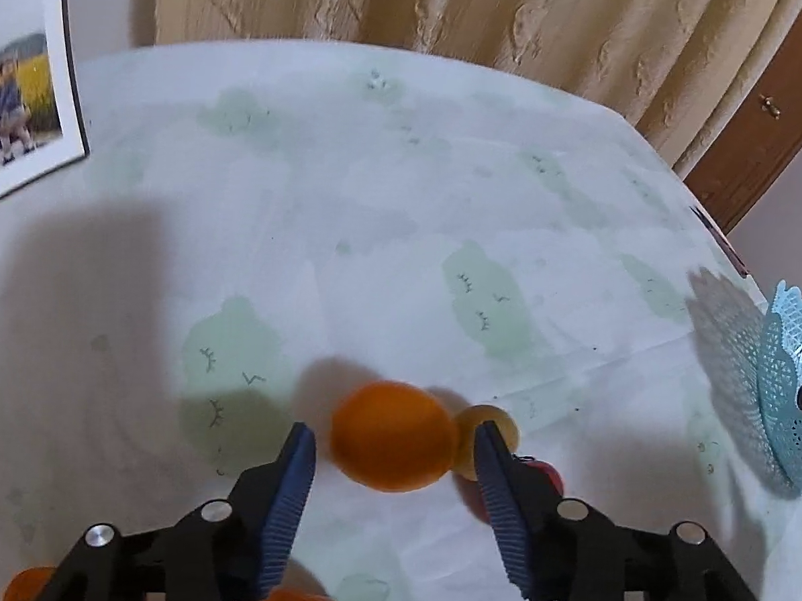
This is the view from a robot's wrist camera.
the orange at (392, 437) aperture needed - 4.1 cm
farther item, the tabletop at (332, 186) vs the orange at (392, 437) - the tabletop
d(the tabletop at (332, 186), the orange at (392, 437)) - 14.9 cm
